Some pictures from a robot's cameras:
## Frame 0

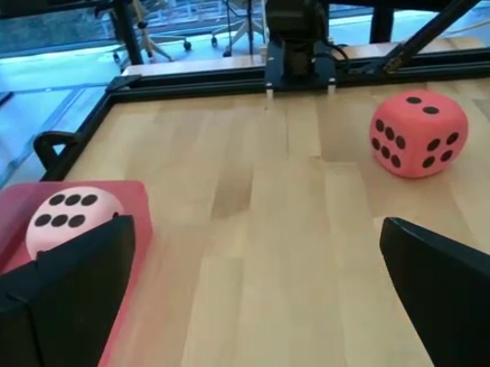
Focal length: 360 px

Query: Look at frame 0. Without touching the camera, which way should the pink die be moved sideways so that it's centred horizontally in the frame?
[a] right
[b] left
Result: [b] left
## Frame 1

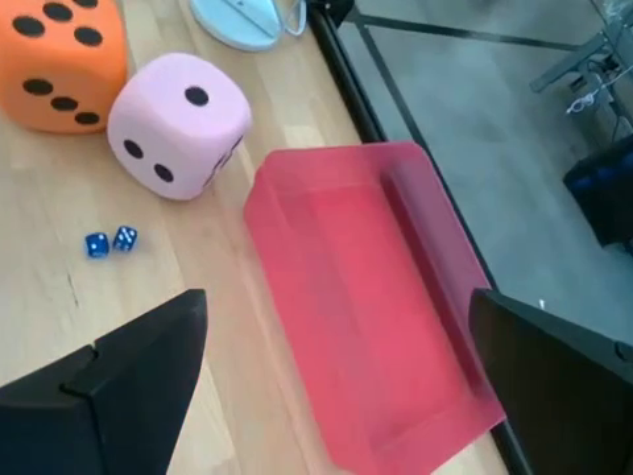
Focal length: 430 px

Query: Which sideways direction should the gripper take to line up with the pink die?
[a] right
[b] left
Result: [b] left
